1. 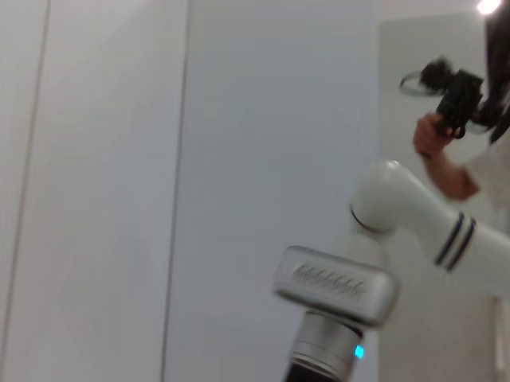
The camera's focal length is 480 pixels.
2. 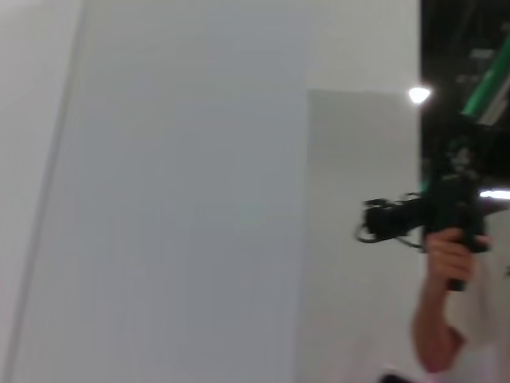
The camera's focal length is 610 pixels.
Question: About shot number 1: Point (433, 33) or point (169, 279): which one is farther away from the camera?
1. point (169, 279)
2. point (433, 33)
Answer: 2

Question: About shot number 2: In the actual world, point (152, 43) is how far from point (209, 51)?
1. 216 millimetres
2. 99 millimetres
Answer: 2

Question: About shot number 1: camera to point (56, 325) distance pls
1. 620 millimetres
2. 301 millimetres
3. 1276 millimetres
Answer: 1

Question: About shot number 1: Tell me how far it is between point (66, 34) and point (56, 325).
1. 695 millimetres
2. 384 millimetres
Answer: 2

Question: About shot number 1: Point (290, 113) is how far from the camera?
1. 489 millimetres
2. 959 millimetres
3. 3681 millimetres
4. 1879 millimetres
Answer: 2

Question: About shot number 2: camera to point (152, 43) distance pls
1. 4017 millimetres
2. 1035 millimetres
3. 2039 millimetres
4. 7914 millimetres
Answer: 2

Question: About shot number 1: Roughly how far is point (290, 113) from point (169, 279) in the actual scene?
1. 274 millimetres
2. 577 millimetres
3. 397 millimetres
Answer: 3

